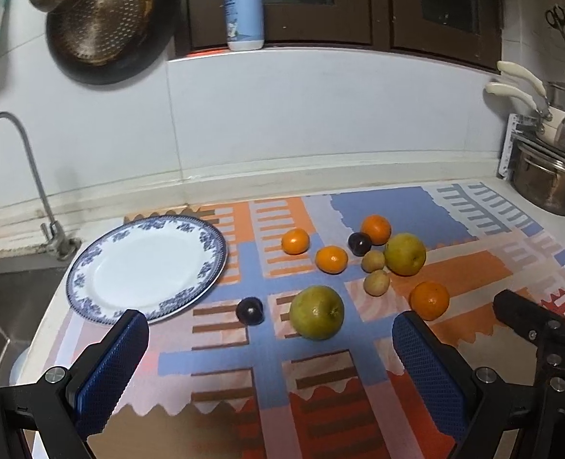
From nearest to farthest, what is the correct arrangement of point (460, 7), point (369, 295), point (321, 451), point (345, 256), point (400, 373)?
point (321, 451), point (400, 373), point (369, 295), point (345, 256), point (460, 7)

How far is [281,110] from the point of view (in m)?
0.45

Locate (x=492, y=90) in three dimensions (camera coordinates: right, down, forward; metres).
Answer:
(0.445, -0.290, 0.459)

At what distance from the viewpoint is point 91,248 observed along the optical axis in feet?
1.20

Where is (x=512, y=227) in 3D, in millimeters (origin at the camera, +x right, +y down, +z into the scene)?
(400, -3, 404)

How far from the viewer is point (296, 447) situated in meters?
0.17

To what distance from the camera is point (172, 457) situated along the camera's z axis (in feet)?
0.53

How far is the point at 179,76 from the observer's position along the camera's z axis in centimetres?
39.1

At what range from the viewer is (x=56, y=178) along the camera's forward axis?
0.42 metres

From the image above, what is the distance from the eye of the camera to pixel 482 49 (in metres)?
0.49

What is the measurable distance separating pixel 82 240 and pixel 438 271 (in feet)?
1.75

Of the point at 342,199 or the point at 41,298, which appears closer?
the point at 41,298

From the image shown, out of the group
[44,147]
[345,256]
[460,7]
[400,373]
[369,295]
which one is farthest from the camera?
[460,7]

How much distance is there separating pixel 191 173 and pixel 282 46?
0.27m

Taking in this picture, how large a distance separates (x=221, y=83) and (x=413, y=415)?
477 mm

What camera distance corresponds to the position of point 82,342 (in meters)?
0.24

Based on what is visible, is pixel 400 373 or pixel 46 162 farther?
pixel 46 162

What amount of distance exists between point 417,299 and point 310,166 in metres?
0.31

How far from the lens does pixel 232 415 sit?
7.73 inches

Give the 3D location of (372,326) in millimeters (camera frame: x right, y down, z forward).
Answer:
(87, 93, 269)

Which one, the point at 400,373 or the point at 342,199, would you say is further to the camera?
the point at 342,199

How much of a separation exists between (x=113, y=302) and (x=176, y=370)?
126mm

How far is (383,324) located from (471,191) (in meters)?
0.41
